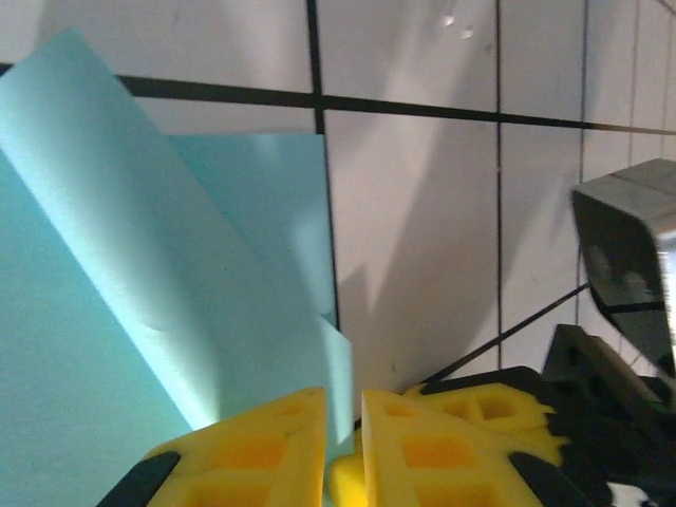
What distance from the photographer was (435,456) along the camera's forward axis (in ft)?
0.24

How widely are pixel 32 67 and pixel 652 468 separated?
15.2 cm

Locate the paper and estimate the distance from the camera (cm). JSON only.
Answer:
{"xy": [160, 297], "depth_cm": 8.5}

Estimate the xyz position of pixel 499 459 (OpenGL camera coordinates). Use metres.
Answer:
(0.025, -0.031, -0.062)

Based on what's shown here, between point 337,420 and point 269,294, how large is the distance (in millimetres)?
46

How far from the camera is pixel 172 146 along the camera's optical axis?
8.8 centimetres

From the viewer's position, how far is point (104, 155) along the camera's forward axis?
7.7 cm

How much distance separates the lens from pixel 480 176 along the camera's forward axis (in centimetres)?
17.2

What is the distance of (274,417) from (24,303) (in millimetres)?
49

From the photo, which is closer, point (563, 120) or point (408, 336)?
point (408, 336)

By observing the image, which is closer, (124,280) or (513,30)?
(124,280)

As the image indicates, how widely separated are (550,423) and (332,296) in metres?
0.07

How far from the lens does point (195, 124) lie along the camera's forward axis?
0.09 m

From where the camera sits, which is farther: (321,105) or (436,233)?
(436,233)

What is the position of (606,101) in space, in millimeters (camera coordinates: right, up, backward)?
(175, 100, -267)

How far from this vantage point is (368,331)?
13.5cm

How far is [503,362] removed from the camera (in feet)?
0.66

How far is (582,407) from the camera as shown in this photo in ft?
0.40
